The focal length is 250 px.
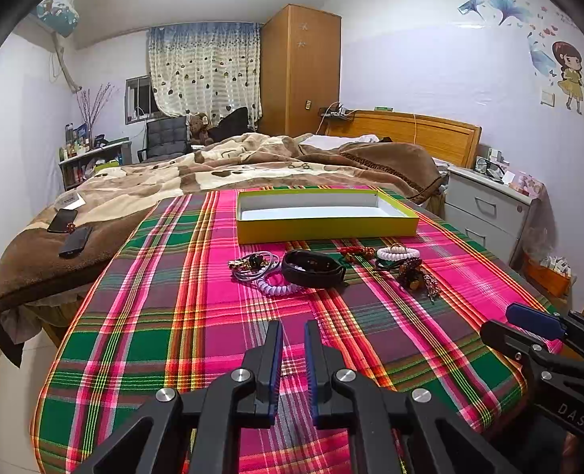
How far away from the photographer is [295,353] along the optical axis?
169 mm

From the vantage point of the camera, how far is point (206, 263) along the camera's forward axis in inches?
11.04

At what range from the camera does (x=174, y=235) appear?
351 mm

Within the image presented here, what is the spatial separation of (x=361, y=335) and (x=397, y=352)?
0.113 feet

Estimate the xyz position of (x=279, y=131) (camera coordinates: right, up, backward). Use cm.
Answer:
(-12.1, 102.3, -222.9)

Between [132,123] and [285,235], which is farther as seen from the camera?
[132,123]

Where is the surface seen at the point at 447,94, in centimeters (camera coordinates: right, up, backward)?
(97.1, 94.9, -114.4)

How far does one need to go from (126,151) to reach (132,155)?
0.365ft

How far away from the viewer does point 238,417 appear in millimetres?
58

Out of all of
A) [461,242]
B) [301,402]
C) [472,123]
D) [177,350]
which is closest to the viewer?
[301,402]

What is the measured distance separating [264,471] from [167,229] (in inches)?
14.47

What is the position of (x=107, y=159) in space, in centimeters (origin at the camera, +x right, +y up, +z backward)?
(-181.9, 82.9, -185.1)

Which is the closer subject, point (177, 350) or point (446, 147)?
point (177, 350)

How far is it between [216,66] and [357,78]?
1550 millimetres

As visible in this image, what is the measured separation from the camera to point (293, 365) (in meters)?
0.159

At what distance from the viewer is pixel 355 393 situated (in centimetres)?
6.3

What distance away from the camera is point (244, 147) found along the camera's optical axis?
1467mm

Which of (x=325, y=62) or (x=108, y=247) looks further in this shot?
(x=325, y=62)

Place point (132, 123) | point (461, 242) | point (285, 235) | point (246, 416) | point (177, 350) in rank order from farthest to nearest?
point (132, 123), point (461, 242), point (285, 235), point (177, 350), point (246, 416)

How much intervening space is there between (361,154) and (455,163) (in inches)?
23.12

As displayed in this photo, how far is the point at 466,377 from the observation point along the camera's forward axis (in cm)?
13.4

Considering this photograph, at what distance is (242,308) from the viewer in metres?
0.215

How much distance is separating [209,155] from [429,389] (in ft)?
4.814
